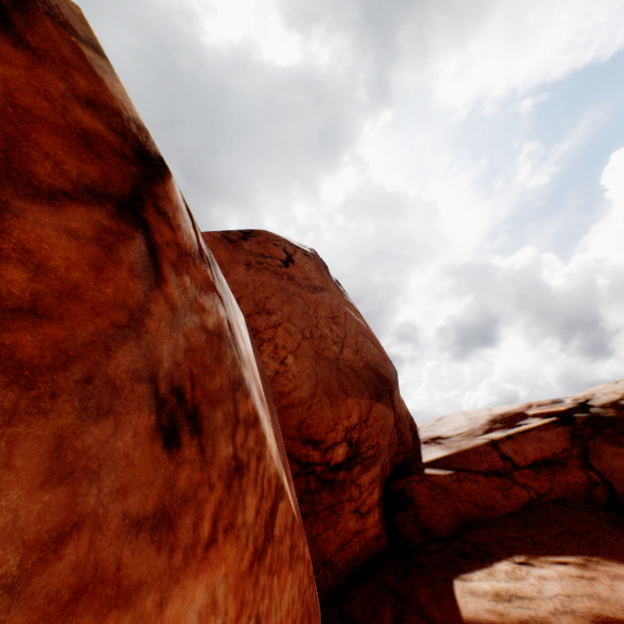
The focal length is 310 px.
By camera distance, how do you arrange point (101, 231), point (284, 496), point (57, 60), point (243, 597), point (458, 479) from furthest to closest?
point (458, 479), point (284, 496), point (243, 597), point (57, 60), point (101, 231)

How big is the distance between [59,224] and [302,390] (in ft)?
24.0

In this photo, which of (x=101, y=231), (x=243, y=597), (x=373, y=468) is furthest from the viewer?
(x=373, y=468)

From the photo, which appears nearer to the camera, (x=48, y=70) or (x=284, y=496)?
(x=48, y=70)

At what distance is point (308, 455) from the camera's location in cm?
828

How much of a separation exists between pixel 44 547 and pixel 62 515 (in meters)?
0.09

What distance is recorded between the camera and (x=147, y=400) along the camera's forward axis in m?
1.48

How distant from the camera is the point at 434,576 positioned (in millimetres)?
7430

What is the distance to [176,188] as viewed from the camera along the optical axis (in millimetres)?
2018

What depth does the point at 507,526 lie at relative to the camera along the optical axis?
28.5ft

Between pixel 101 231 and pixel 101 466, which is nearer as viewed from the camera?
pixel 101 466

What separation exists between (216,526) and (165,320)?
127 centimetres

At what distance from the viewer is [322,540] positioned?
8328 millimetres

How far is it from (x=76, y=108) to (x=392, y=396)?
11262 millimetres

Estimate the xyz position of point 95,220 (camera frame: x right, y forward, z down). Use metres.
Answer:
(-0.99, 1.42, -0.41)

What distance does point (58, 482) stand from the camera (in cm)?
104

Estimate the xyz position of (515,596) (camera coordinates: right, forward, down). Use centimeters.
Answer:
(429, 659, 600)

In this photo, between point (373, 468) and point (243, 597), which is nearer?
point (243, 597)

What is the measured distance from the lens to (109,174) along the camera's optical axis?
61.9 inches

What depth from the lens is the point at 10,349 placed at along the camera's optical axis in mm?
1007

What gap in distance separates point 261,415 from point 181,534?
1.40m

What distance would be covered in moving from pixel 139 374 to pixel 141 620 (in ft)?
3.22

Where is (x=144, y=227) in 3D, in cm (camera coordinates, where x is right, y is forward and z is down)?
(-89, 165, -45)
